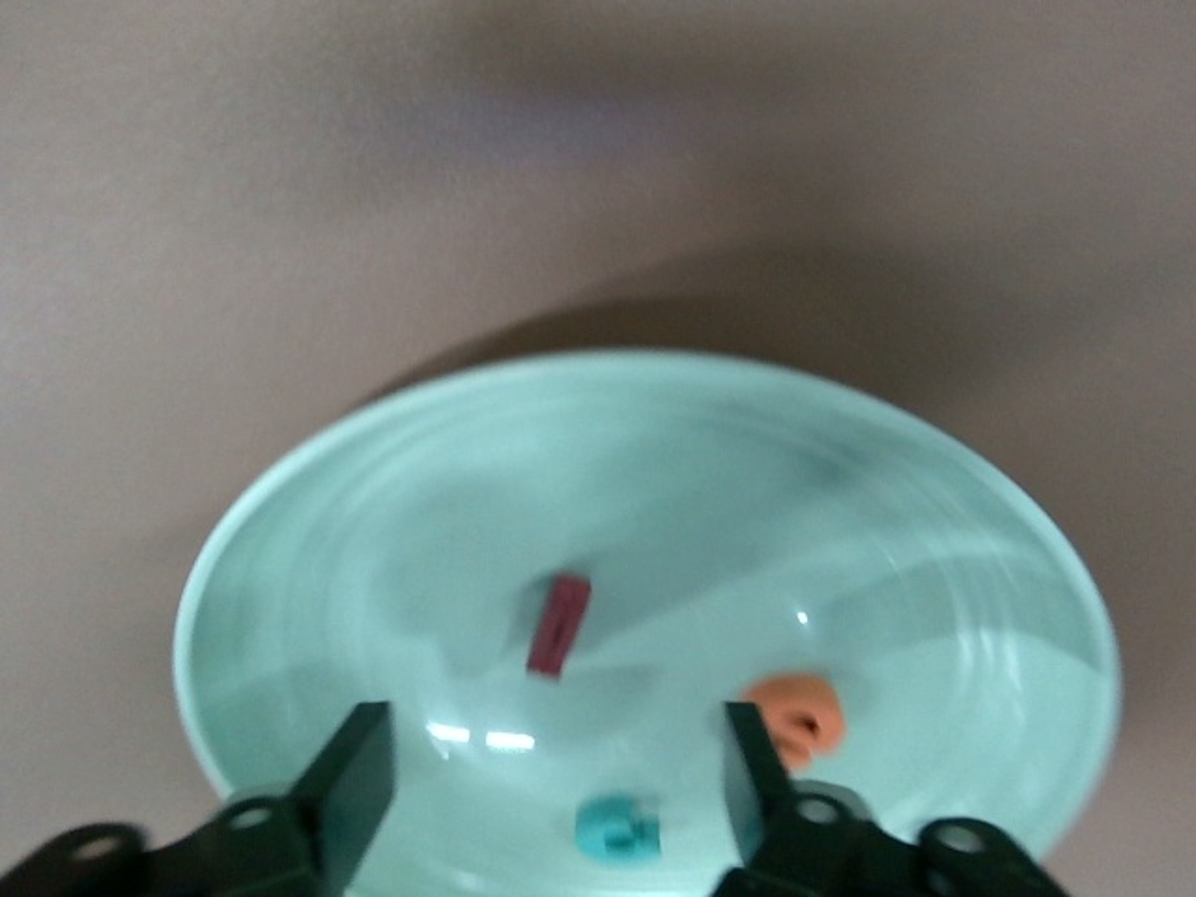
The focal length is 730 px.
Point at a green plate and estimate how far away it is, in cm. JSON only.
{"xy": [372, 542], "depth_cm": 15.0}
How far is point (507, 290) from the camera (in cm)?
13.0
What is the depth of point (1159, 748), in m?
0.185
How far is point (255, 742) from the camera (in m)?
0.168
